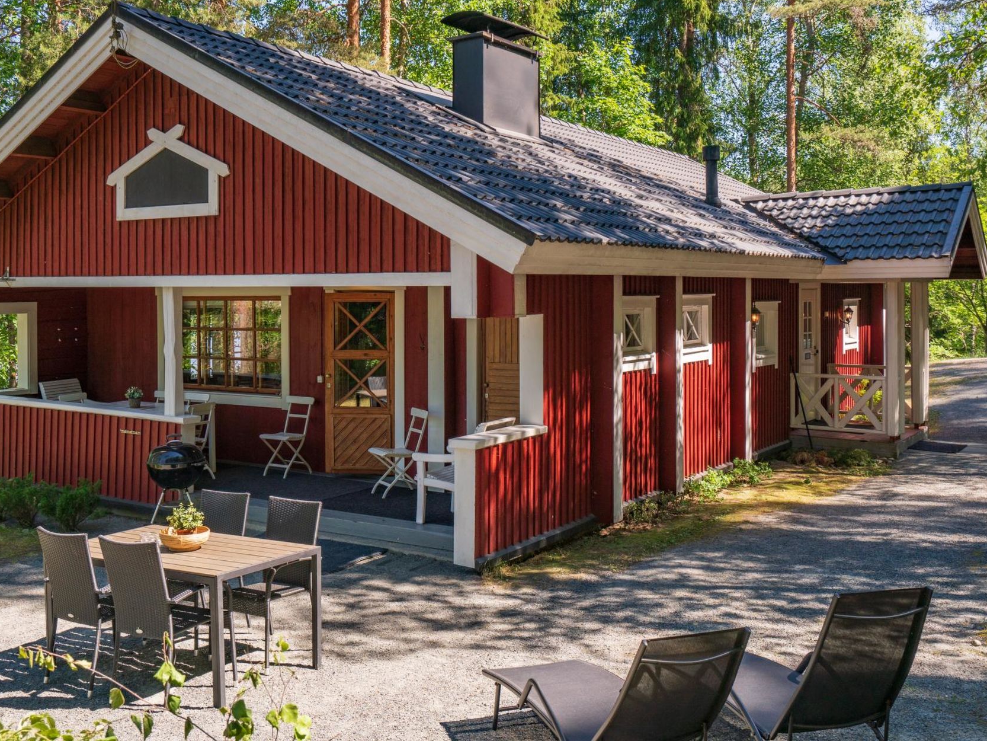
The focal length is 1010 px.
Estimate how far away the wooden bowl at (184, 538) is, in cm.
599.6
